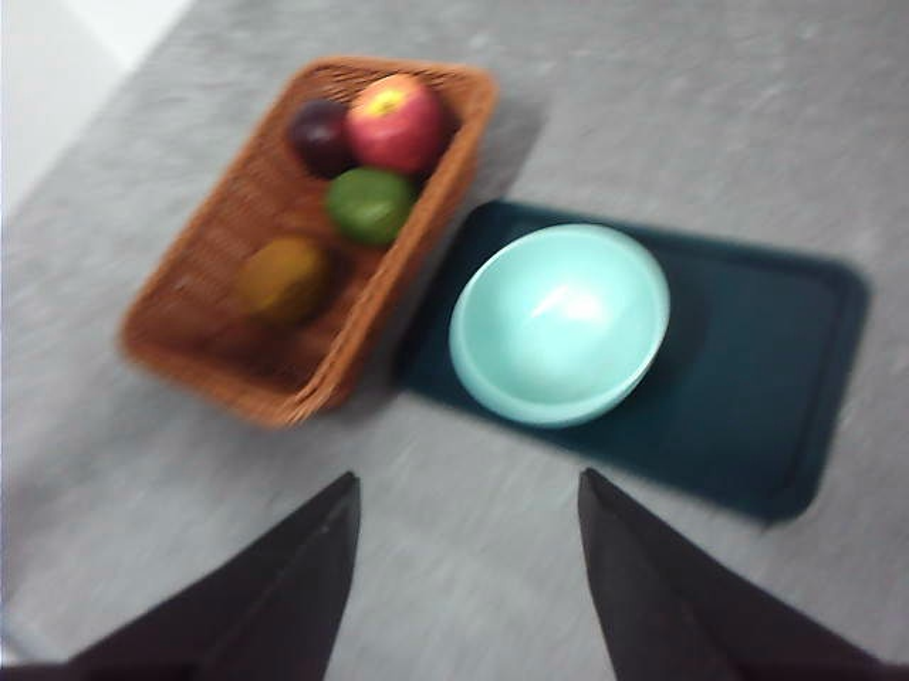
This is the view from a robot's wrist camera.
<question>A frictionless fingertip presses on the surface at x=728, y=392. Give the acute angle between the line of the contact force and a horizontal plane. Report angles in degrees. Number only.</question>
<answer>89</answer>
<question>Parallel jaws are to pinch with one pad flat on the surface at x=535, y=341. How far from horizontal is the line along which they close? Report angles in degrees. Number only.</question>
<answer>66</answer>
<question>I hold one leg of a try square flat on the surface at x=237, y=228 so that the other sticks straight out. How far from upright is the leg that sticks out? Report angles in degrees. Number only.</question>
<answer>68</answer>
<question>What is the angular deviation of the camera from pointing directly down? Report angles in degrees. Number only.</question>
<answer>34</answer>
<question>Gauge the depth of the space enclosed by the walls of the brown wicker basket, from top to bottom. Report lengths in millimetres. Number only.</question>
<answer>55</answer>
